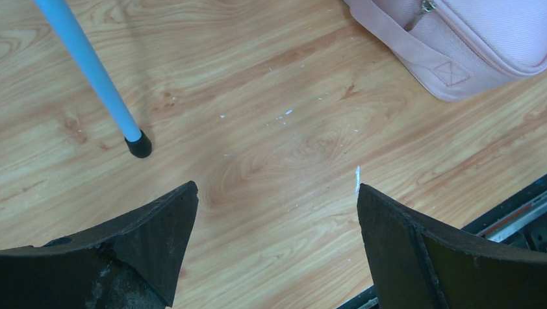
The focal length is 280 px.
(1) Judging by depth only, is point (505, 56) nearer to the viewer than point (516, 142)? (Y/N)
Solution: Y
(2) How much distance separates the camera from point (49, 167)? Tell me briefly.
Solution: Looks like 26.4 cm.
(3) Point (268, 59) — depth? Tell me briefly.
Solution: Depth: 30.4 cm.
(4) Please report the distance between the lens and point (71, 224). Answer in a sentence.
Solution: I'd say 26.3 cm.
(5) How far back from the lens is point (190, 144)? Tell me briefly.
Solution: Somewhere near 28.5 cm.
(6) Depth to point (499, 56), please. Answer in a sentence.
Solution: Its depth is about 23.8 cm.
